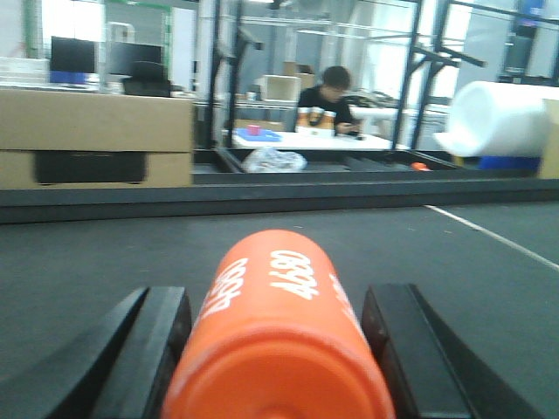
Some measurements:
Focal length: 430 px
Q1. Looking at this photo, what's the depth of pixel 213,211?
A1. Around 43.8 inches

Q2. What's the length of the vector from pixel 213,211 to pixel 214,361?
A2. Around 40.5 inches

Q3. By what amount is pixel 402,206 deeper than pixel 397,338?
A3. Around 48.3 inches

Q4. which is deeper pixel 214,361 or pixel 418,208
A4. Pixel 418,208

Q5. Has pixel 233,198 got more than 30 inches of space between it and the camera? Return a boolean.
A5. True

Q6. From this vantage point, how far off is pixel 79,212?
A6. Around 40.0 inches

